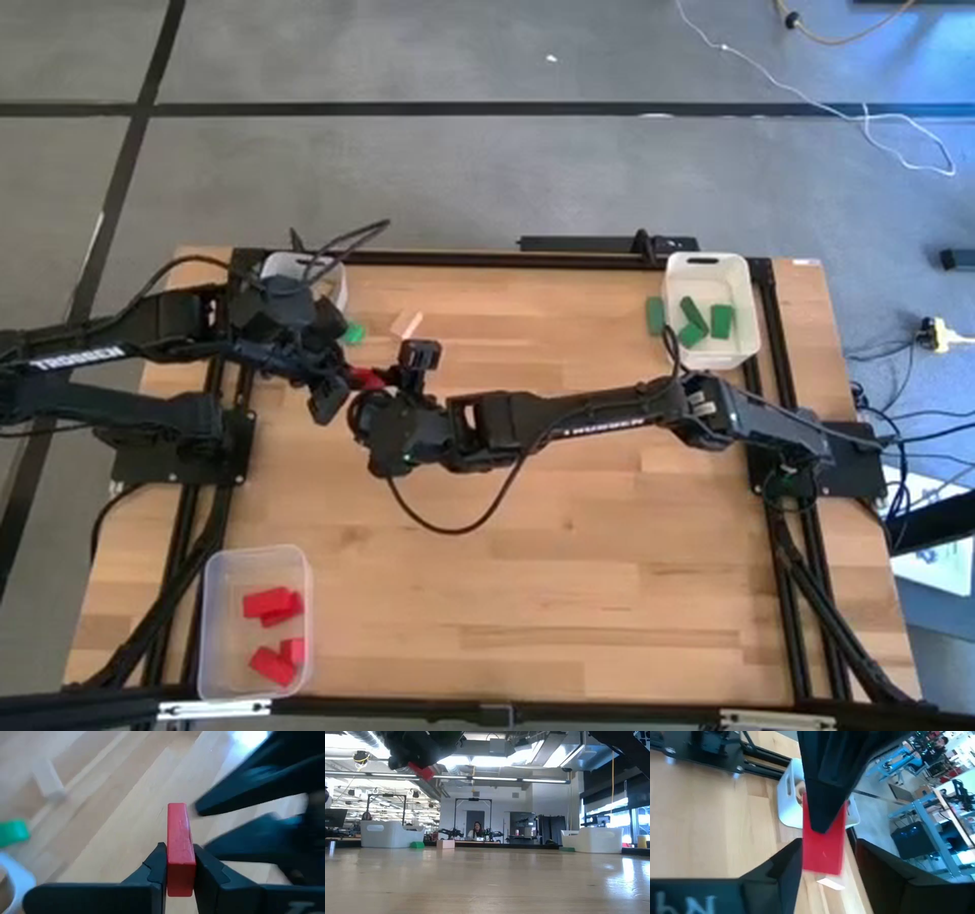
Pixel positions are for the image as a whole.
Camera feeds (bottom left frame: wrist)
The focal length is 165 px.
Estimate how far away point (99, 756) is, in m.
0.328
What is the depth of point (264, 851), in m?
0.116
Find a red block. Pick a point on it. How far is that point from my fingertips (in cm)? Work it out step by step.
Where the fingertips would meet: at (179, 853), depth ≈ 11.0 cm
Red block: at (179, 848), depth ≈ 9.0 cm
Ahead = object depth - fingertip depth = 9.0 - 11.0 = -2.0 cm
Right of the fingertips ≈ -0.1 cm
Down from the fingertips ≈ -0.6 cm
Distance = √(ahead² + right² + down²) = √((-2.0)² + (-0.1)² + (-0.6)²) = 2.1 cm
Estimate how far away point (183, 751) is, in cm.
40.7
